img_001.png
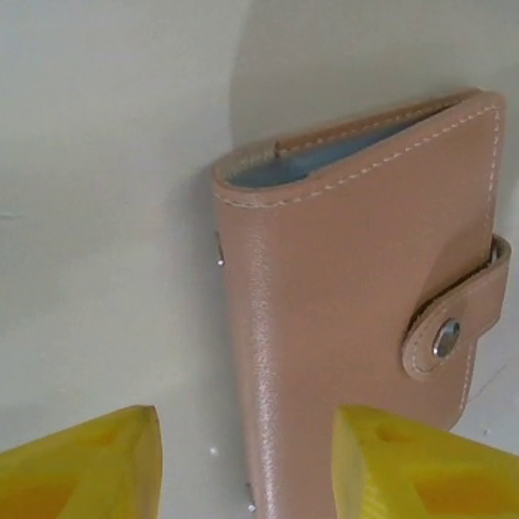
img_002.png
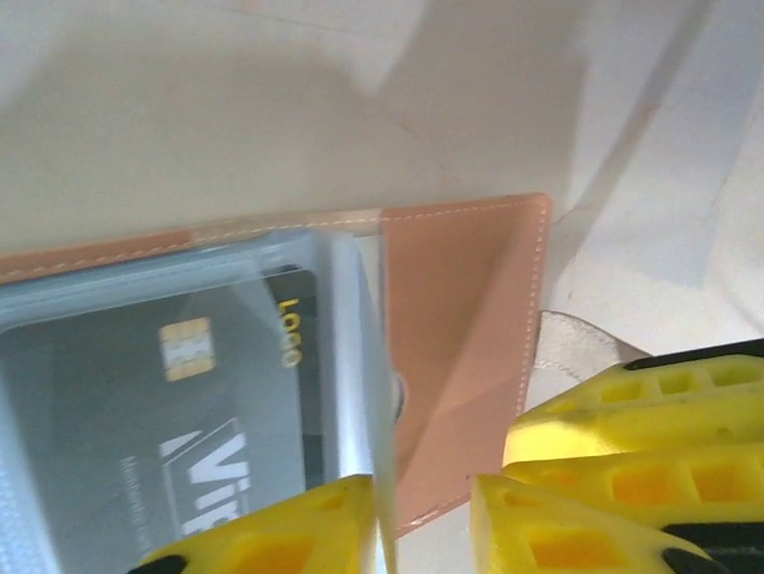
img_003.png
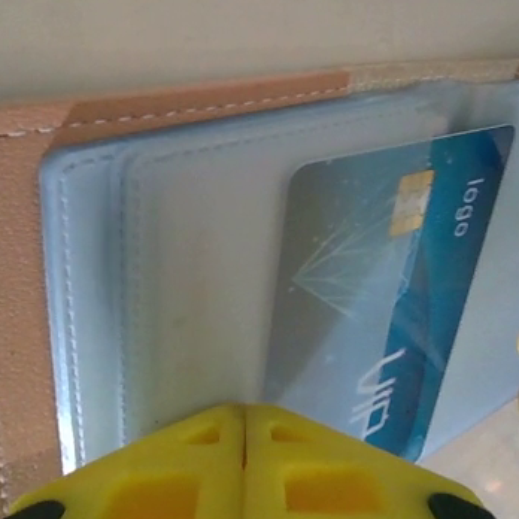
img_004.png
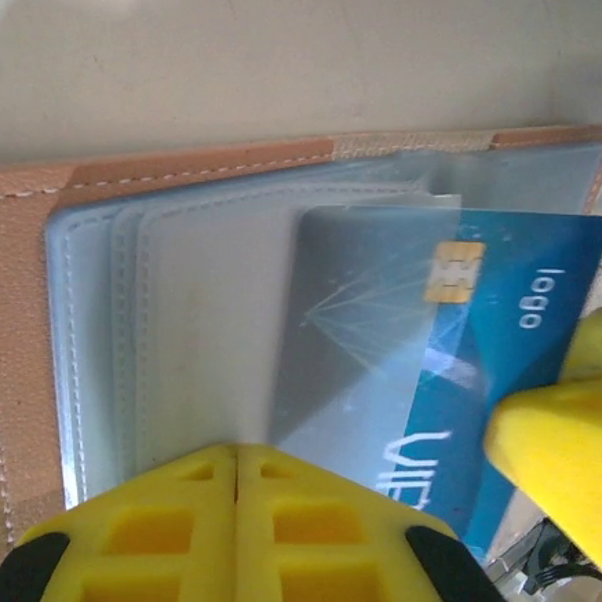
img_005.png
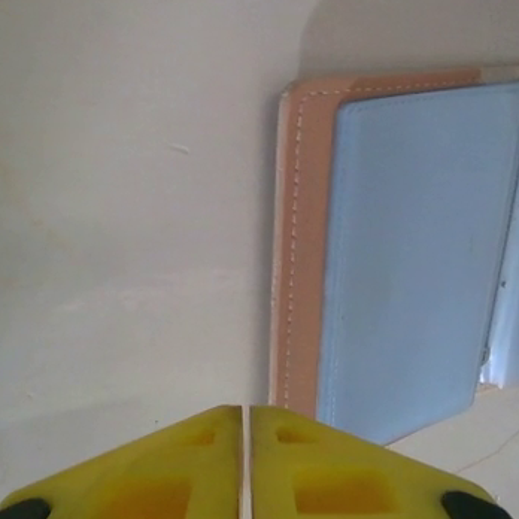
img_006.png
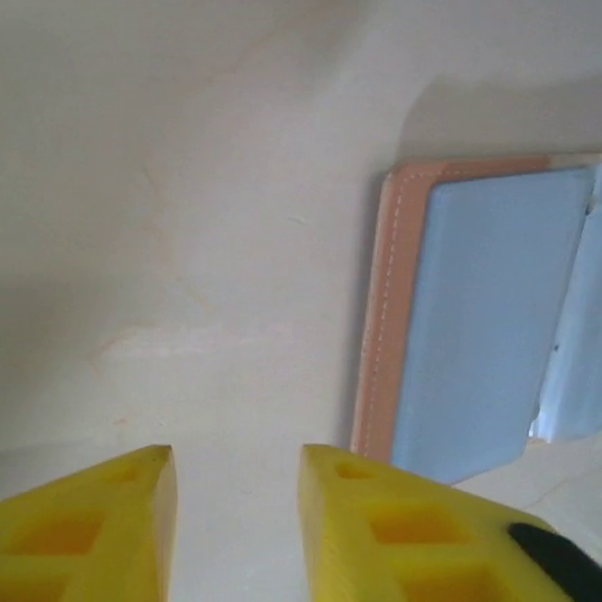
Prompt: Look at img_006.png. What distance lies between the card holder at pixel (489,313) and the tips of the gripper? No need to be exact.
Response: 4 inches.

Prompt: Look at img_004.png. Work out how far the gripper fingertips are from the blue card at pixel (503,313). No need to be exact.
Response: 2 inches.

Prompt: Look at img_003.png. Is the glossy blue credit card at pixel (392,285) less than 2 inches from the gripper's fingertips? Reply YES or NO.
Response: YES.

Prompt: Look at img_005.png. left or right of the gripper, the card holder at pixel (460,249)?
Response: Right.

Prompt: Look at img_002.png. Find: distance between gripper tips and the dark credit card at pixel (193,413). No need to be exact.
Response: 2 inches.

